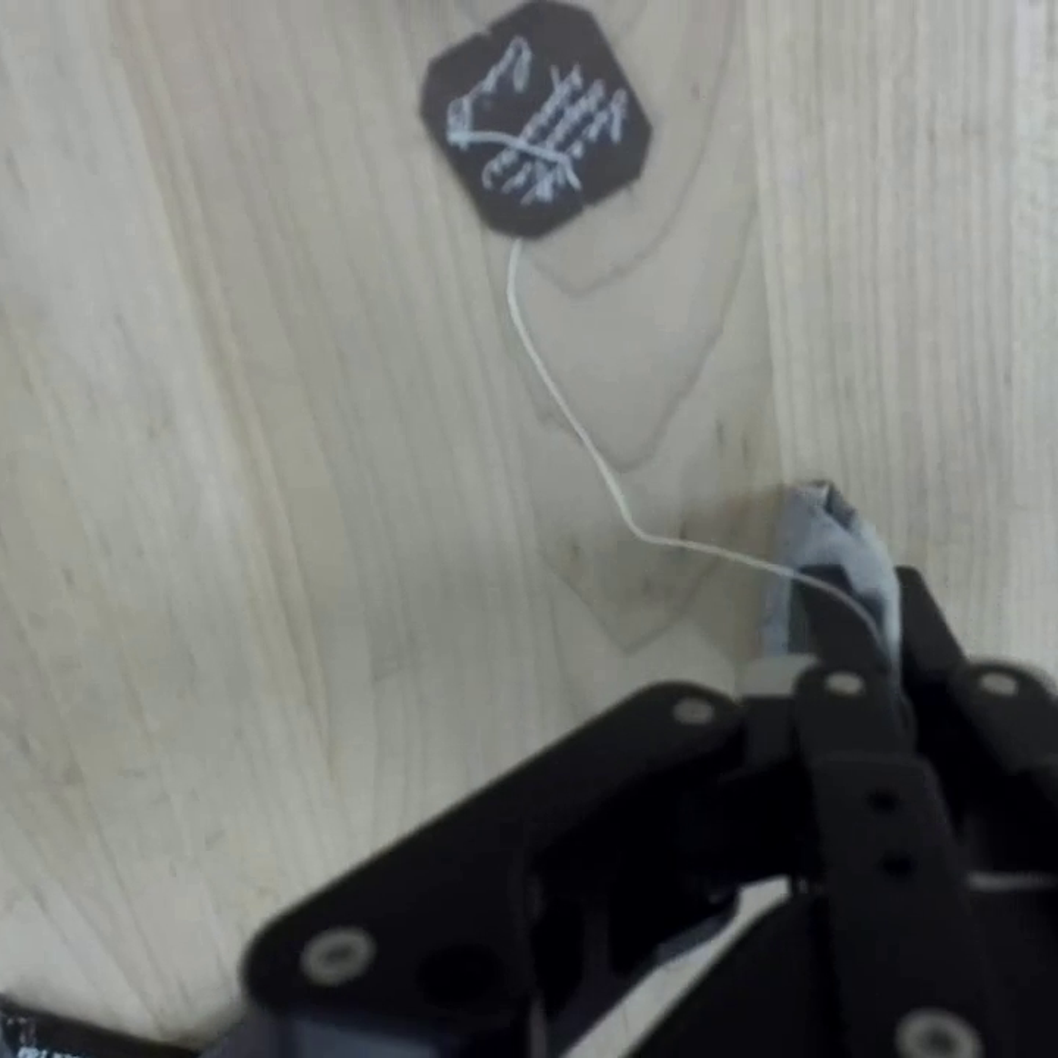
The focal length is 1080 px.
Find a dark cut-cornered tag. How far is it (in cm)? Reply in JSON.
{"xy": [537, 122], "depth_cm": 15.5}
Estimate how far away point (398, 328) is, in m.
0.162
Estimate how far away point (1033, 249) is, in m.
0.177
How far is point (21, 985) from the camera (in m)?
0.189
